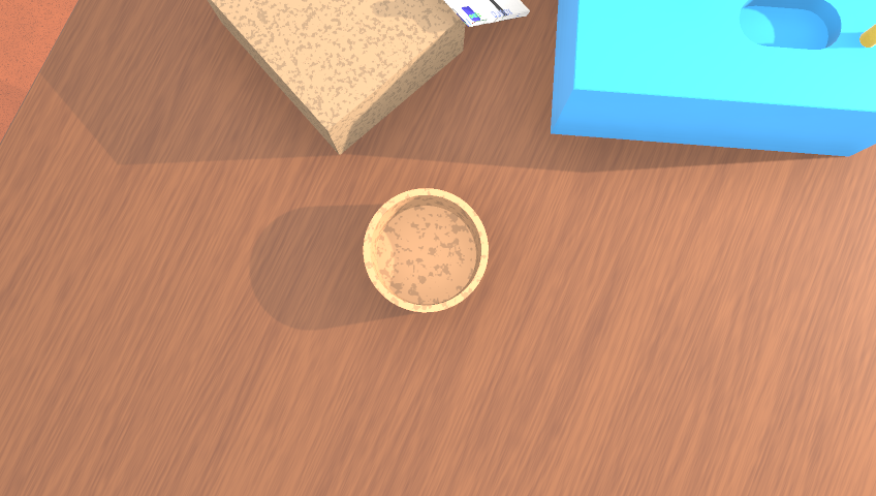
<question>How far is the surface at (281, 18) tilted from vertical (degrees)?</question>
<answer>90°</answer>
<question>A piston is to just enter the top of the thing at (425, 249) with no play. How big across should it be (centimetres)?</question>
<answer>5.7 cm</answer>
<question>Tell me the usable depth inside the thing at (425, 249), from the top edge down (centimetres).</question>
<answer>2.0 cm</answer>
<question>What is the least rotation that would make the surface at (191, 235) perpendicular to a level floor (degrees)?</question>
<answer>90°</answer>
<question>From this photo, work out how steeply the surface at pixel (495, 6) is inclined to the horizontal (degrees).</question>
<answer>49°</answer>
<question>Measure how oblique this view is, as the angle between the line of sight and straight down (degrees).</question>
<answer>8°</answer>
